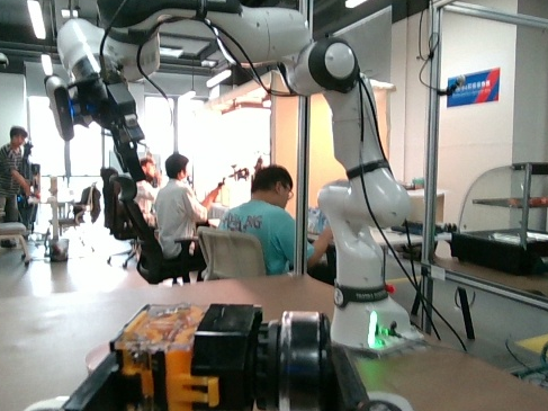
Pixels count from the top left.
> how much behind the spot at pixel (362, 117) is the spot at pixel (83, 312)
Use mm. Just the number.
228
> What's the straight distance from the spot at pixel (368, 306) over to the spot at pixel (215, 327), in mm? Just the number.
923
> Of the spot at pixel (368, 306) and the spot at pixel (215, 327), which is a longer way from the camera?
spot at pixel (368, 306)
